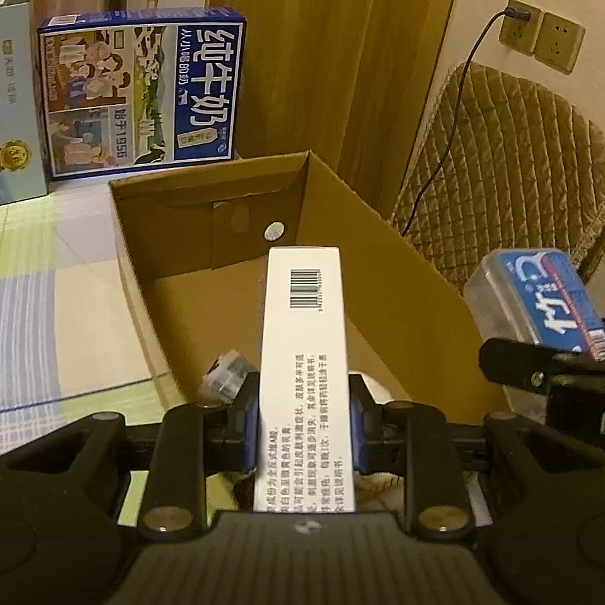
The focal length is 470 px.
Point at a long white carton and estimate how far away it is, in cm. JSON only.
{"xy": [304, 336], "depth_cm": 14.0}
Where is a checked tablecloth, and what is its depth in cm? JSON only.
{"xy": [4, 280], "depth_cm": 44.4}
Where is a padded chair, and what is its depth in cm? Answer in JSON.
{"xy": [509, 166], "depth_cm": 73.6}
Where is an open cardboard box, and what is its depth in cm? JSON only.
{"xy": [383, 242], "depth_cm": 40.4}
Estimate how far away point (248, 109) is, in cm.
76.7
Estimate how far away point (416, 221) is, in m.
0.94
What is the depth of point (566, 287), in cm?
19.6
